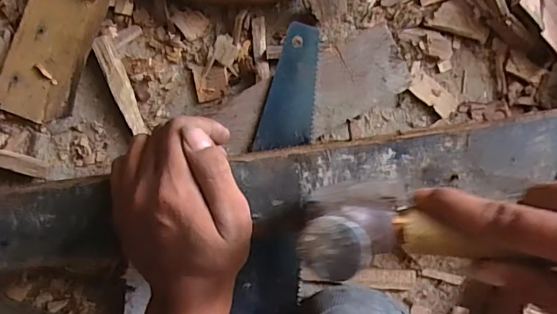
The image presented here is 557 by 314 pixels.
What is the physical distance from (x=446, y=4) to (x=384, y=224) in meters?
0.244

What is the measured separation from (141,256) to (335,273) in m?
0.129

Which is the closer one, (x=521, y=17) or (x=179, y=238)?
(x=179, y=238)

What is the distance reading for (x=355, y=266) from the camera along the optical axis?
0.696 feet

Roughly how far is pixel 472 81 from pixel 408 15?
3.18 inches

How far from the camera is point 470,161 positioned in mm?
330

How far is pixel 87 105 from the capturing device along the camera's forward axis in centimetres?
39.1

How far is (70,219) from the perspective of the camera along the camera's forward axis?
0.997 feet

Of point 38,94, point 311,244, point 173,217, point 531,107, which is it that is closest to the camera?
point 311,244

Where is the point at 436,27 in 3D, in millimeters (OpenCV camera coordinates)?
(132, -111, 408)

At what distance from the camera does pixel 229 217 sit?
0.263m

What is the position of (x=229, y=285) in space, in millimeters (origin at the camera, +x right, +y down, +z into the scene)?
(-32, 82, 290)

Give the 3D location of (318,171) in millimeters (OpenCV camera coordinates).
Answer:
(26, 10, 322)

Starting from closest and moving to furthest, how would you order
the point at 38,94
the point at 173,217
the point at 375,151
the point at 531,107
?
the point at 173,217 → the point at 375,151 → the point at 38,94 → the point at 531,107

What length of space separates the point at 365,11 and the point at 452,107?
0.371 ft

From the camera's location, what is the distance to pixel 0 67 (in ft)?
1.227

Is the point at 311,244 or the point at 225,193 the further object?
the point at 225,193

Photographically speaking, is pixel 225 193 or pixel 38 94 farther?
pixel 38 94

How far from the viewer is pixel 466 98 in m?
0.420

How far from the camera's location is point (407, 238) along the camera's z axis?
252mm

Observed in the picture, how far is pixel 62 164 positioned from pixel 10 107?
0.218 feet

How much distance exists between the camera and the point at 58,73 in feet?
1.251

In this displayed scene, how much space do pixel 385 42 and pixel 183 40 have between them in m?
0.170
